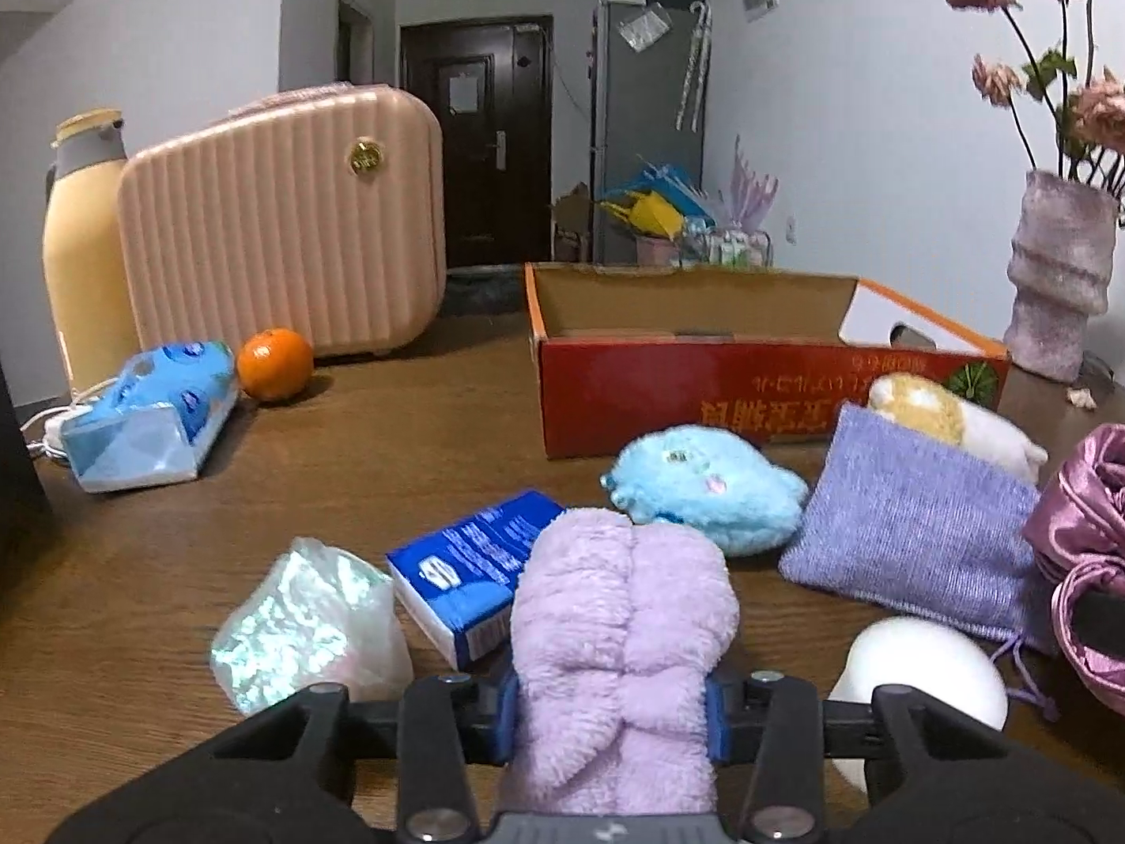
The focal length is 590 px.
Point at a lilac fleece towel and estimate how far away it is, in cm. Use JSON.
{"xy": [622, 615], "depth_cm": 13.3}
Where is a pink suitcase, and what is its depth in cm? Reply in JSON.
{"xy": [301, 212], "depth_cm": 39.3}
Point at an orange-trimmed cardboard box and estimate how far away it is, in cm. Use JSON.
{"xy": [758, 355], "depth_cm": 31.6}
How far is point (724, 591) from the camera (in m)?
0.142
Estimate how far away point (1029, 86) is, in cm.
36.1
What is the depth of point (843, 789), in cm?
16.6
